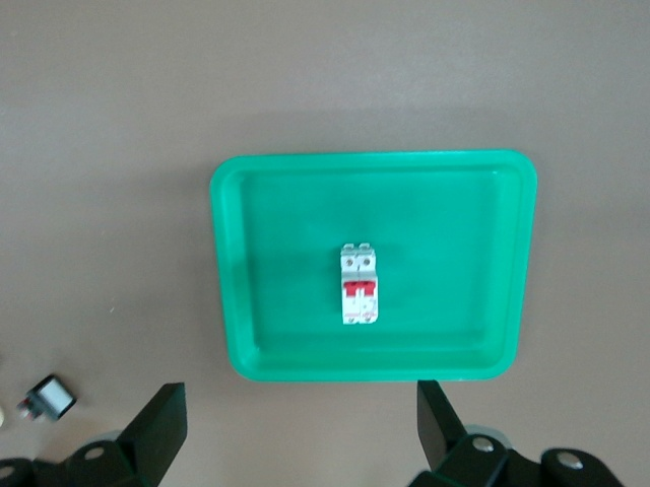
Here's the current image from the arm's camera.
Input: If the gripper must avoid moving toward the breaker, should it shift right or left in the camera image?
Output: left
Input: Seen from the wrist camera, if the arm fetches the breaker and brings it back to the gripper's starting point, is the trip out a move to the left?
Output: no
